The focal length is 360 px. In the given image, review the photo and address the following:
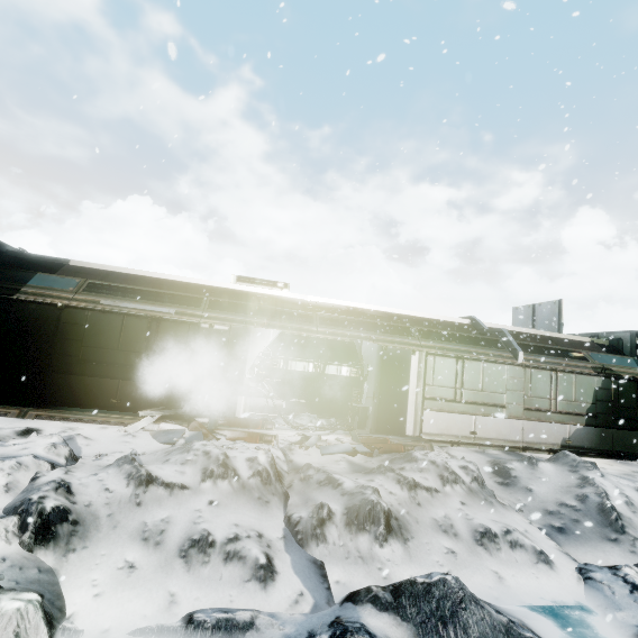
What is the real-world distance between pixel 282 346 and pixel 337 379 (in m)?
3.50

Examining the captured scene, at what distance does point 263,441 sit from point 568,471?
310 inches

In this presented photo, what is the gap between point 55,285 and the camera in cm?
1025

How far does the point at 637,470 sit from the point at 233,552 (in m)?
13.3

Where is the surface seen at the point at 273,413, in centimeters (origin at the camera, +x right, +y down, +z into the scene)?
(-195, 401, 1514)

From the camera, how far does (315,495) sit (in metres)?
6.67

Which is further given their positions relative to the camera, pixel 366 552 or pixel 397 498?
pixel 397 498

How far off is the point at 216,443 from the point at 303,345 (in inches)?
409

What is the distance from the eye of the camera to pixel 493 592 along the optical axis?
5.56 metres

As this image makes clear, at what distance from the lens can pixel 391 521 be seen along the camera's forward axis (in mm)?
6146

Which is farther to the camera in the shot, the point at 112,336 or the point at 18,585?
the point at 112,336

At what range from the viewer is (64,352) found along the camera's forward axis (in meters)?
9.44

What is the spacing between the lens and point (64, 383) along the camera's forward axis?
9370 mm

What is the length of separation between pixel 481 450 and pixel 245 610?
9466 mm

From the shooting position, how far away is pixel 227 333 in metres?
10.6

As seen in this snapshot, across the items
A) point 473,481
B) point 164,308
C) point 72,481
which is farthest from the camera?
point 164,308

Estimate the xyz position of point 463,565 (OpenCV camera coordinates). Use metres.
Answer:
(2.30, 3.96, 5.91)

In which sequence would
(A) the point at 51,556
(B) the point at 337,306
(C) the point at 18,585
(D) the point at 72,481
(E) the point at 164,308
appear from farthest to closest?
(B) the point at 337,306 > (E) the point at 164,308 > (D) the point at 72,481 > (A) the point at 51,556 > (C) the point at 18,585

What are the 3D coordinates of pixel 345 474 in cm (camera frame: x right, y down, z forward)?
(55, 334, 776)

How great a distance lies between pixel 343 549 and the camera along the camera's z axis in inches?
223

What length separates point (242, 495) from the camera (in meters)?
6.15

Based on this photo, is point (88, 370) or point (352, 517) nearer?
point (352, 517)

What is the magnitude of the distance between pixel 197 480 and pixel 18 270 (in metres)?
9.12
